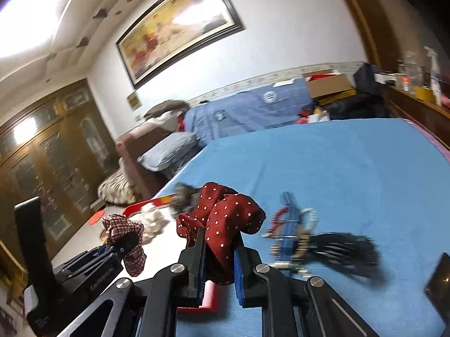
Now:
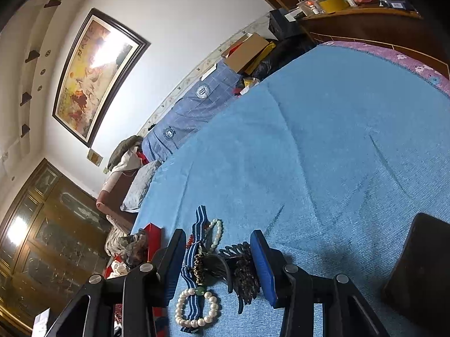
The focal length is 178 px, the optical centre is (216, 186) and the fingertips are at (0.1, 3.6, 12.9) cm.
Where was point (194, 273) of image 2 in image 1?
[297, 247]
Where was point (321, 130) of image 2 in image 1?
[398, 185]
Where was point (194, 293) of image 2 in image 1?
[287, 267]
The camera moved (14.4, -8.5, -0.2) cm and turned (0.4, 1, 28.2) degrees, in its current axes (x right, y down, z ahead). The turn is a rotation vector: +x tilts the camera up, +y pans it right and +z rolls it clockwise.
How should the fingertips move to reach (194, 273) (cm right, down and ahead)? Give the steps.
In image 1: (297, 247)
Lens distortion: too large to triangulate
Depth by eye ≈ 19.8 cm
Right of the camera ≈ -2.7 cm
Down from the camera ≈ 10.6 cm
Offset = (right, down, depth) - fingertips = (-2.7, 10.6, 19.8) - (0.1, 3.6, 12.9) = (-2.8, 7.0, 6.9) cm
Would closing now pinch that exact spot? no
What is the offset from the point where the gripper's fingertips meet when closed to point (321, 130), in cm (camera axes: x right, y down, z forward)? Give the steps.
In image 1: (398, 185)
Lens distortion: too large to triangulate
Depth by eye ≈ 21.4 cm
Right of the camera ≈ 15.0 cm
Down from the camera ≈ -8.2 cm
Offset = (right, down, depth) - fingertips = (15.0, -8.2, 21.4) - (0.1, 3.6, 12.9) = (14.9, -11.8, 8.5) cm
Would closing now pinch that exact spot? no
